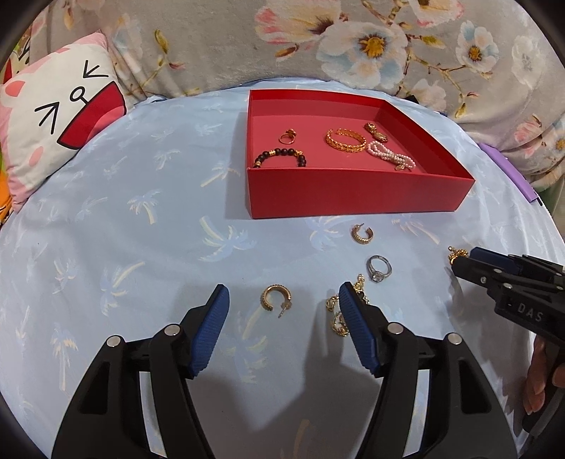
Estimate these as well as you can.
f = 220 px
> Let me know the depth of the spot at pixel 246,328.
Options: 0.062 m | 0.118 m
0.118 m
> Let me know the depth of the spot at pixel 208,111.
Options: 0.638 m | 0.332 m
0.332 m
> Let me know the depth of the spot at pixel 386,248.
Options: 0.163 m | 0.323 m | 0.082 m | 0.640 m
0.163 m
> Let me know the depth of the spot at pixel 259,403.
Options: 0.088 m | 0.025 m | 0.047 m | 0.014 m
0.088 m
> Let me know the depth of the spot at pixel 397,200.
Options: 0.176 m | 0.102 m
0.176 m
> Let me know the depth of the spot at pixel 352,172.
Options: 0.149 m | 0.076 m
0.149 m
